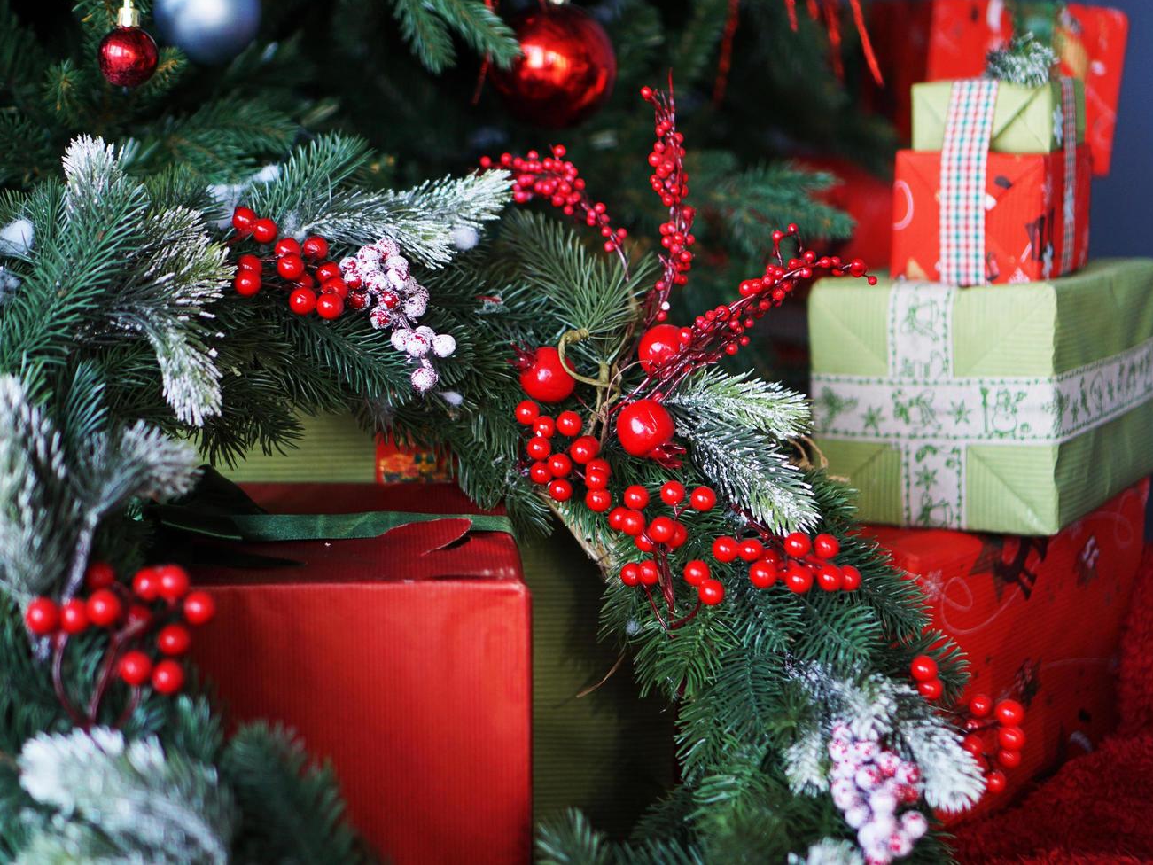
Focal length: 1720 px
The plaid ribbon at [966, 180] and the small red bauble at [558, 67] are 27.0 centimetres apart.
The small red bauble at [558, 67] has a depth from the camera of 111.1 centimetres.
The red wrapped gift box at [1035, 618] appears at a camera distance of 109.0 centimetres.
